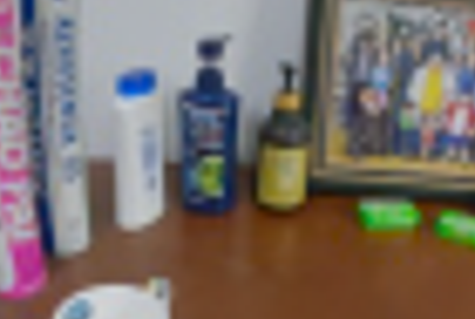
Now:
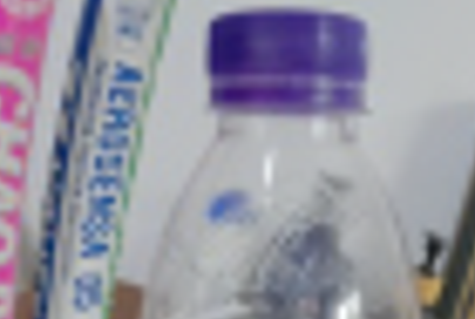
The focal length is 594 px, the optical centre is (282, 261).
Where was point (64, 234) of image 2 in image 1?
[47, 135]
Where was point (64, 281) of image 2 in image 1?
[55, 167]
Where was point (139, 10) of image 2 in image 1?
out of view
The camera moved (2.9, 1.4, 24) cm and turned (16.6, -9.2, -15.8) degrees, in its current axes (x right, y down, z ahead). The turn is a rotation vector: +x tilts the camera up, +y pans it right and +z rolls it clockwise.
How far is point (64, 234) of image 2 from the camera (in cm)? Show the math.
Match in image 1: (47, 135)
Lens distortion: too large to triangulate
Depth by eye ≈ 42.2 cm
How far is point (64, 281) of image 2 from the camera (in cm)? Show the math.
Match in image 1: (55, 167)
Lens distortion: too large to triangulate
Depth by eye ≈ 43.5 cm
